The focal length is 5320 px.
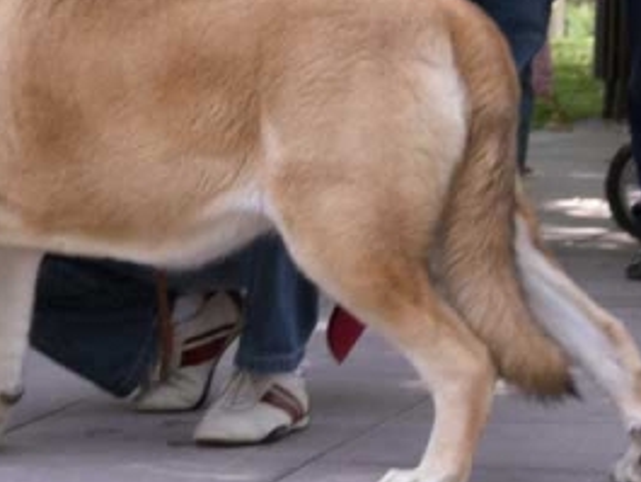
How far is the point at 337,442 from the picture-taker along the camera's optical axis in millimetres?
12654

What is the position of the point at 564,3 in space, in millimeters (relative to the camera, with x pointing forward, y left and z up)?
(47058, -2159, 2095)

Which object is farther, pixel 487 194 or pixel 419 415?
pixel 419 415

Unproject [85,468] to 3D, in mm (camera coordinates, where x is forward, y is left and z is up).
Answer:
(12157, 536, -519)

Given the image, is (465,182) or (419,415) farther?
(419,415)

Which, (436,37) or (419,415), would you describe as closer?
(436,37)

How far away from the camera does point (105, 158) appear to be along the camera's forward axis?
38.7 ft

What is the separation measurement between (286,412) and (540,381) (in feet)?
5.68

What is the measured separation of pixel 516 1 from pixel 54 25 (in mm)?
4220

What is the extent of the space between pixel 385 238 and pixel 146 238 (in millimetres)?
852

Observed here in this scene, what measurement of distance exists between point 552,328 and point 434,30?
0.76 m

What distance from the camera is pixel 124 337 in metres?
13.2

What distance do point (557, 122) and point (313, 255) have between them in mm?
17537

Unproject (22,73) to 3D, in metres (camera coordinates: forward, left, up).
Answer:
(11.96, 0.67, 0.38)

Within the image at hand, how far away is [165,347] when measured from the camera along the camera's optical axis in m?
13.4

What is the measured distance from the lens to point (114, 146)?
38.6 ft

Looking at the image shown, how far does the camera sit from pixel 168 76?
1164 centimetres

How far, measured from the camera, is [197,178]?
11601 millimetres

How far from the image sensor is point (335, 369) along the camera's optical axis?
47.5 ft

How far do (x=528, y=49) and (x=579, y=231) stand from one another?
3789mm

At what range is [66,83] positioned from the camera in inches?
467
